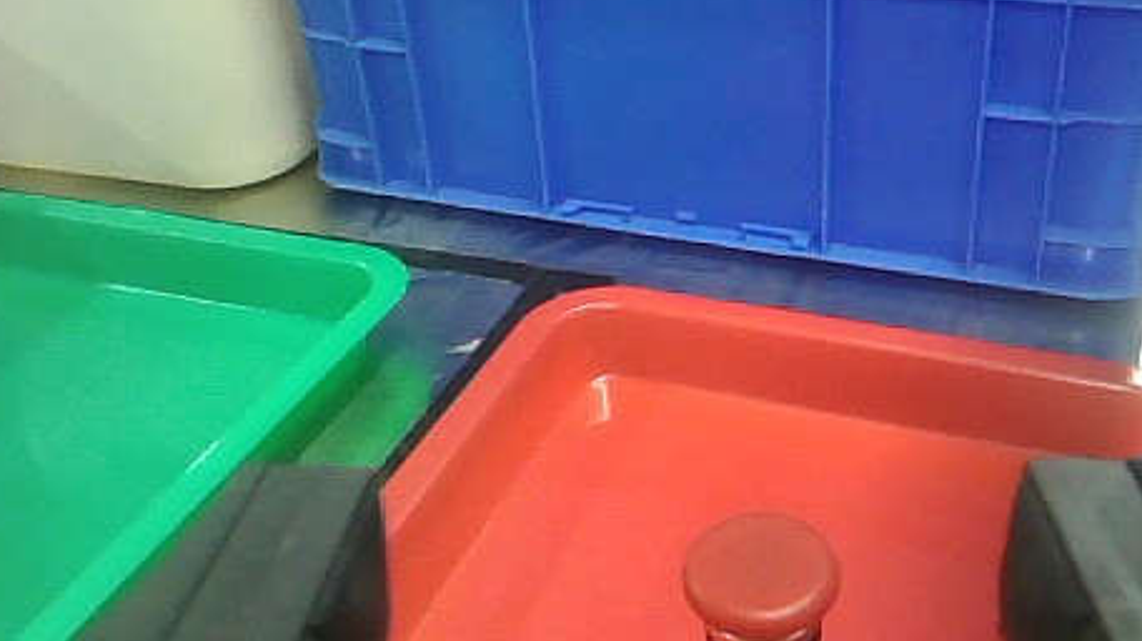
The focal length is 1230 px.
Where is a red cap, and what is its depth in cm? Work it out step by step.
Pixel: (760, 572)
Edges: (704, 620), (825, 544)
Apparent size = √((825 − 704)² + (620 − 544)²) = 143 px
Real size ≈ 3.5 cm
Distance = focal length × real size ÷ apparent size = 1230 × 3.5 ÷ 143 = 30.1 cm
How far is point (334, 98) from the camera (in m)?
0.61
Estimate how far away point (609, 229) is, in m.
0.60
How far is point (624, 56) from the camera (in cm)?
54.5
